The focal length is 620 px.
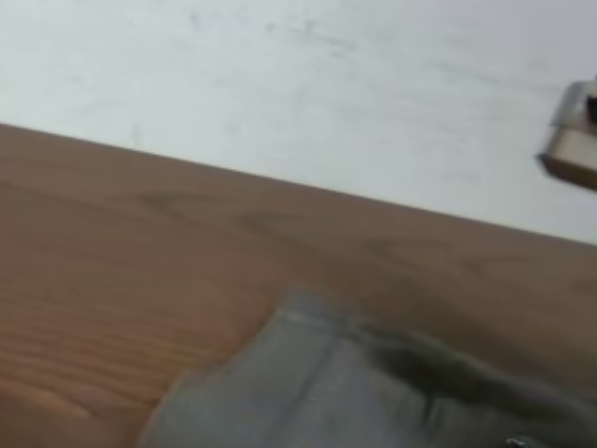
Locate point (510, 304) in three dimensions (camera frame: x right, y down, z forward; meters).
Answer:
(0.168, 0.066, 0.532)

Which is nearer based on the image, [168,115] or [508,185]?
[168,115]

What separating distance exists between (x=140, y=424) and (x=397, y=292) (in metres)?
0.251

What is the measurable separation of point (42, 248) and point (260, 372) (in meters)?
0.177

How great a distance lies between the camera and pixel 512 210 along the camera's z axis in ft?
2.193

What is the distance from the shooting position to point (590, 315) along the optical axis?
0.555 meters

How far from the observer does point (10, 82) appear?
0.547 meters

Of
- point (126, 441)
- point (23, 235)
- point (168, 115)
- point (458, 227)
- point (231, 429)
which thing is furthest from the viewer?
point (458, 227)

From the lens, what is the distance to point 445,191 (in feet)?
2.134

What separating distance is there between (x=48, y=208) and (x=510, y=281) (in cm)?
39.5

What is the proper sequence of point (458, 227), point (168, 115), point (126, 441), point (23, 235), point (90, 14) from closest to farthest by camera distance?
point (126, 441) → point (23, 235) → point (90, 14) → point (168, 115) → point (458, 227)

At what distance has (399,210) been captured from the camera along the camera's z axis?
640mm

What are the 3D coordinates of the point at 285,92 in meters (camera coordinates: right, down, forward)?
(-0.015, -0.121, 0.583)

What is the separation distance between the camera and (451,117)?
61.4cm

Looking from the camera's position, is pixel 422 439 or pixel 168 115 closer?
pixel 422 439

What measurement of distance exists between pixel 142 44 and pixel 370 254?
0.896 feet

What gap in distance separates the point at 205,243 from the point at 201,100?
0.162 meters

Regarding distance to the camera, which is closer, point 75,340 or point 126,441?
point 126,441

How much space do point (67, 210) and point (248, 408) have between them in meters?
0.230

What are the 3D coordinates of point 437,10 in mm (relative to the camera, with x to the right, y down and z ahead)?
(116, -183, 566)

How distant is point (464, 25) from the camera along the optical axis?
0.575 metres

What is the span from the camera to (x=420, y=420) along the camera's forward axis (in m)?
0.373

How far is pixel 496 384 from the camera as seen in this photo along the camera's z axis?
1.394ft
